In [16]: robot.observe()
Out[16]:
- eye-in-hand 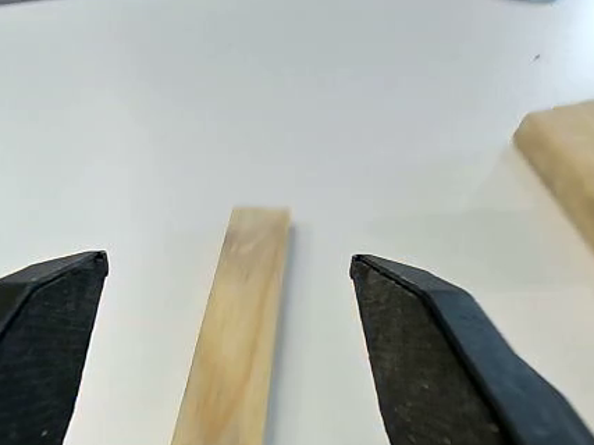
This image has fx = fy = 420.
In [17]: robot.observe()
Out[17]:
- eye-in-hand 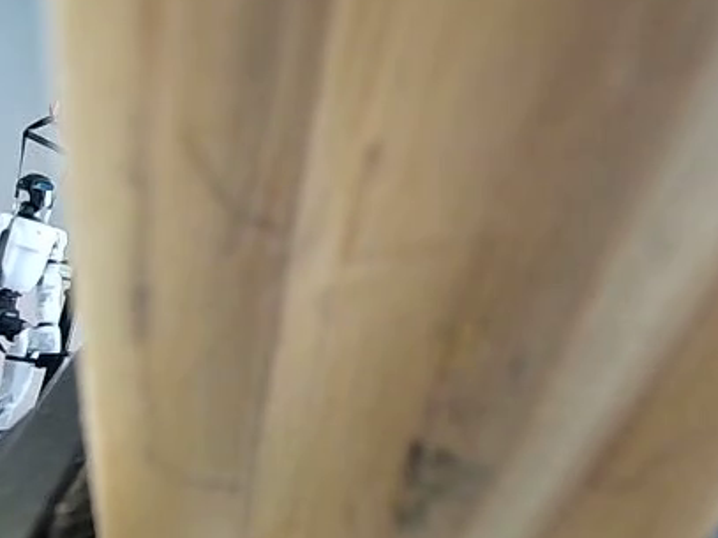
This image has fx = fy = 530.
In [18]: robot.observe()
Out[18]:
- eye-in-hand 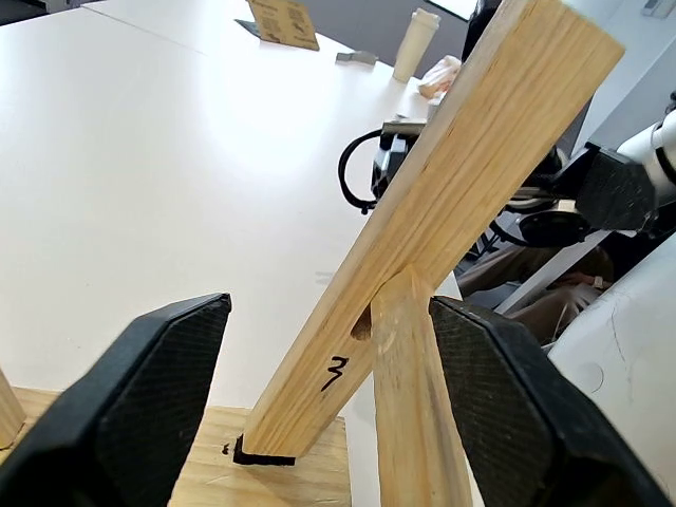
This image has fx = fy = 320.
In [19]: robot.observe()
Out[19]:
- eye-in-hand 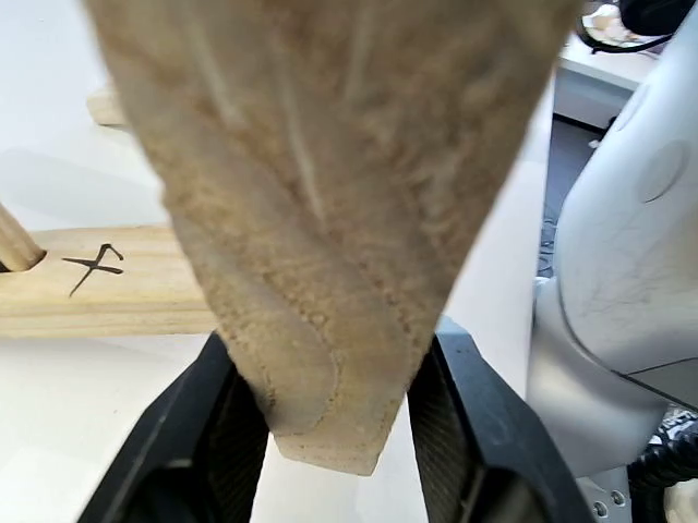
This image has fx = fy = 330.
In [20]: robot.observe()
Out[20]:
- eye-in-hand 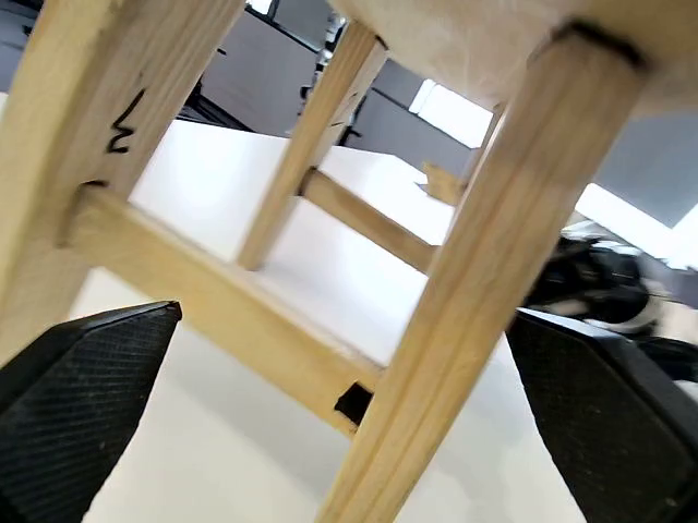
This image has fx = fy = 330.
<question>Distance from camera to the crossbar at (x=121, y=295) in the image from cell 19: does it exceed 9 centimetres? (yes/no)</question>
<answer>yes</answer>
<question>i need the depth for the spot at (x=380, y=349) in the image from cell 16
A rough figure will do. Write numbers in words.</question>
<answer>nine centimetres</answer>
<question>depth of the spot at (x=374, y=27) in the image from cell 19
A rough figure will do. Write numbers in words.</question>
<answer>three centimetres</answer>
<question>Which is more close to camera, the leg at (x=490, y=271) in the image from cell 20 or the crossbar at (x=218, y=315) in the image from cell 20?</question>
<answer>the leg</answer>
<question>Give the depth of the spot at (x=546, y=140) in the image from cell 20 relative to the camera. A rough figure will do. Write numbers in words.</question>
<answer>six centimetres</answer>
